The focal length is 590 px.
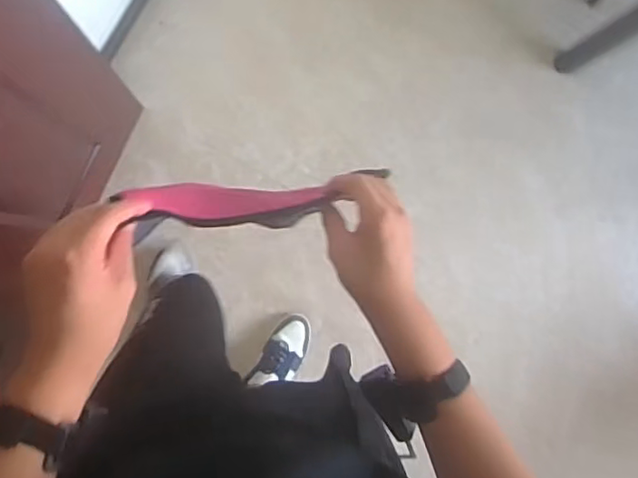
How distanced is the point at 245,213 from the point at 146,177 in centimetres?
105.9

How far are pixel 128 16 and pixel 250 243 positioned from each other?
25.64 inches

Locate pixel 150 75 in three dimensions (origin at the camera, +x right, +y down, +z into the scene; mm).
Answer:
(-443, -433, 1582)

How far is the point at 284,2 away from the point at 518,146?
2.627 feet

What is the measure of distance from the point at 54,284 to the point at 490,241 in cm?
149.0

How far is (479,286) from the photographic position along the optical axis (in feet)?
5.765

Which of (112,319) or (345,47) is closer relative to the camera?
(112,319)

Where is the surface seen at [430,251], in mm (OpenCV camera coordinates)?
(332, 37, 1735)

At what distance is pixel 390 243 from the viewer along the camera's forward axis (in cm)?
52.0

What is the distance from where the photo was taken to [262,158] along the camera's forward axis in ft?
5.303

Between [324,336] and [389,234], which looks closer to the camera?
[389,234]

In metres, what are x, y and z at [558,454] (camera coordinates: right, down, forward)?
(0.744, 0.668, 1.782)

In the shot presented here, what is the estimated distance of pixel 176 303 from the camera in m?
0.877

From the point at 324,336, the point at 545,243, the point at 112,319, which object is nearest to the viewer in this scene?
the point at 112,319

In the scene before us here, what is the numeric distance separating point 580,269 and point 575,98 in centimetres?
53.3

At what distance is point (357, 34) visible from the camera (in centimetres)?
157.8

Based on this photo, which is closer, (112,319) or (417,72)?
(112,319)

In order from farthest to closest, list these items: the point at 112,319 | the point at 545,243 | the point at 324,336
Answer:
the point at 545,243
the point at 324,336
the point at 112,319

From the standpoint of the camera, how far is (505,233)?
176.1 centimetres

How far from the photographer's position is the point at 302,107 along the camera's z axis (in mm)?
1602

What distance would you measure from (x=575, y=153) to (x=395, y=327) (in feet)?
4.868

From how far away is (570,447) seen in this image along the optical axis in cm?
182.5

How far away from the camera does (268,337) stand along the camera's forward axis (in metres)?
1.594
